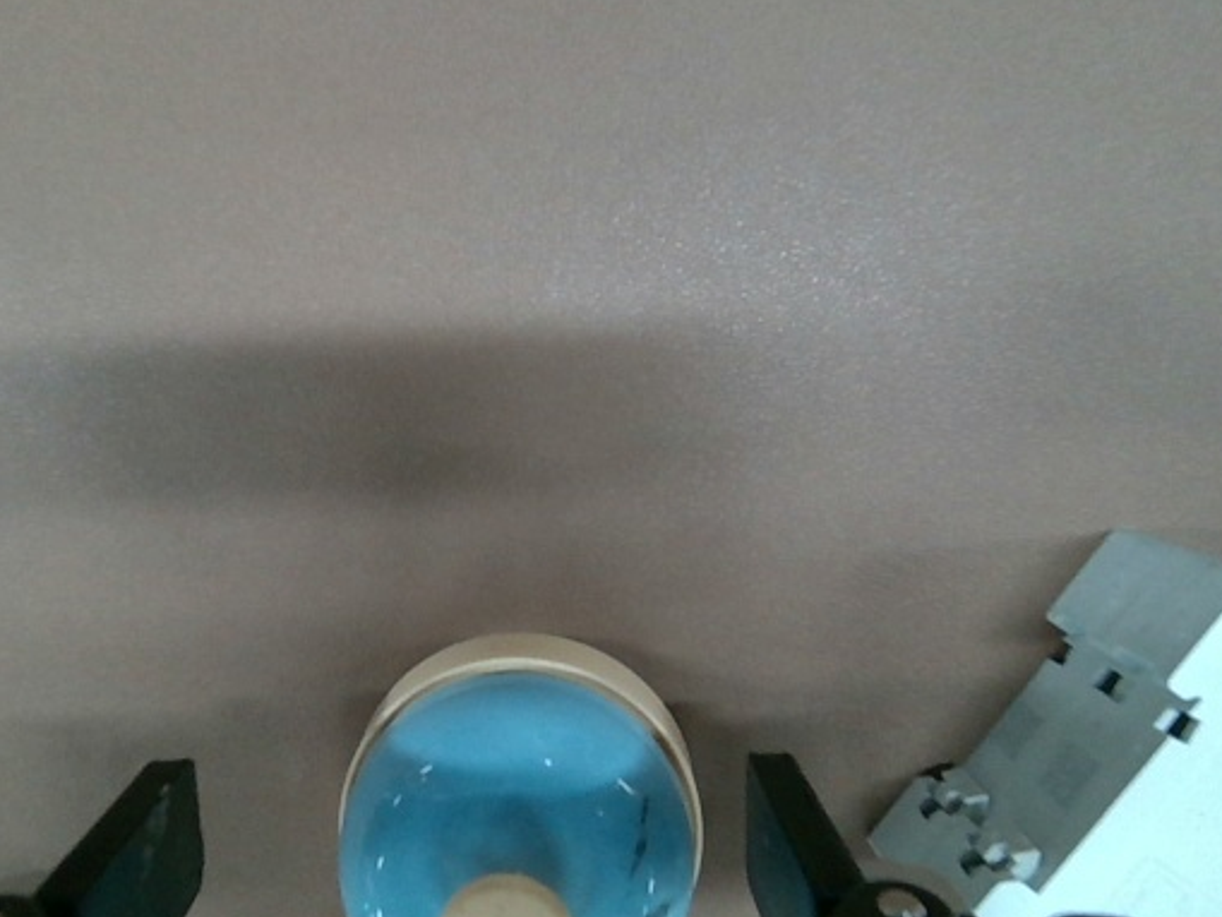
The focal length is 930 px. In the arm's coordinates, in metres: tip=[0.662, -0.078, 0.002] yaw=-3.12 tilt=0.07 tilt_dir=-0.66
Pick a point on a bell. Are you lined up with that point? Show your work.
Bell: at (522, 841)
Where the gripper would land: (472, 773)
Gap right in the image ≈ 0.011 m
Gap up in the image ≈ 0.003 m
Image right, in the arm's axes = (cos(yaw), sin(yaw)) = (cos(-3.12), sin(-3.12)) = (-1.000, -0.022)
Image up, in the arm's axes = (-sin(yaw), cos(yaw)) = (0.022, -1.000)
Move = gap right · image right + gap up · image up = 0.011 · (-1.000, -0.022) + 0.003 · (0.022, -1.000) = (-0.011, -0.003) m
Target = tip + move = (0.662, -0.078) + (-0.011, -0.003) = (0.651, -0.081) m
Distance to move = √((-0.011)² + (-0.003)²) = 0.011 m
Lined up (within 0.02 m)? 0.011 < 0.02, so yes
